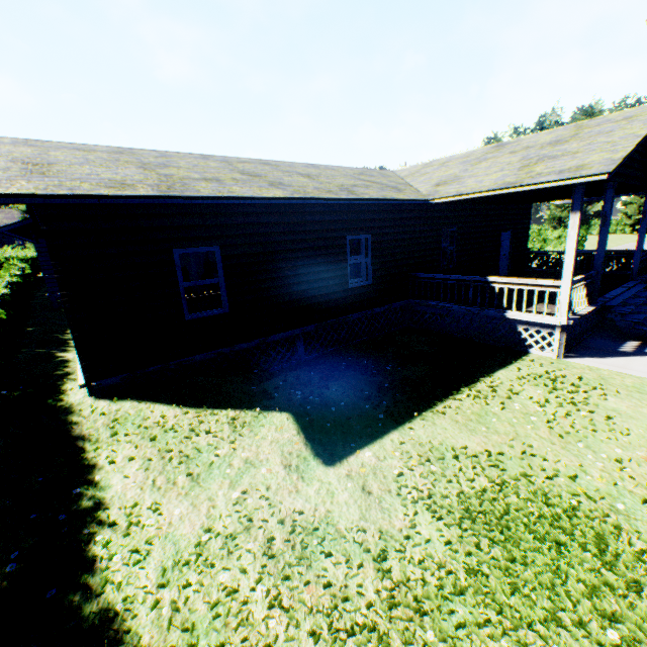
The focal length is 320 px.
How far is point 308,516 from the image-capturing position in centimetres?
428

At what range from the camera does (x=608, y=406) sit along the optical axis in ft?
20.8

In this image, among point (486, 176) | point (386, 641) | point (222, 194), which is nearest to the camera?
point (386, 641)

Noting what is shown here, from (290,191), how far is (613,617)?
8.23 meters

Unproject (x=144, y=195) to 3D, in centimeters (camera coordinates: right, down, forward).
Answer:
(-300, -214, 541)

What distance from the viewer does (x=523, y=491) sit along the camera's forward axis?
4.48m

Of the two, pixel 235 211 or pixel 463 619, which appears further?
pixel 235 211

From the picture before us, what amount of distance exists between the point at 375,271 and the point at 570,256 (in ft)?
17.2

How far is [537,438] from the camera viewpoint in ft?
18.3

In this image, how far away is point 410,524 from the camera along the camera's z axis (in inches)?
161

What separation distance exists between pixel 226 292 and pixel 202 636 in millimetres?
6234

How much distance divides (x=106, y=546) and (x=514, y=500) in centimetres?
511

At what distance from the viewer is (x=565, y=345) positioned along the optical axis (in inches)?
352

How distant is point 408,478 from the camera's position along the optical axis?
4.84 m

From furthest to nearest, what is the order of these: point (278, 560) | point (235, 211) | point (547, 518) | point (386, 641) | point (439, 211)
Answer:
point (439, 211) → point (235, 211) → point (547, 518) → point (278, 560) → point (386, 641)

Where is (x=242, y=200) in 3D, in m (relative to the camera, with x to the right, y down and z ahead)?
(-1.64, -2.48, 6.53)

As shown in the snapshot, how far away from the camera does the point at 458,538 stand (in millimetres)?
3832

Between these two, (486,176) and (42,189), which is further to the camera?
(486,176)

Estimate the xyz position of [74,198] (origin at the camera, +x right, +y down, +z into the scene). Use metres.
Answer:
(-3.82, -1.91, 4.95)

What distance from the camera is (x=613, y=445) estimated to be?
527cm

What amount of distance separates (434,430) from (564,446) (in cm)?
203

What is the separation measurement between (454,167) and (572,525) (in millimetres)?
12286
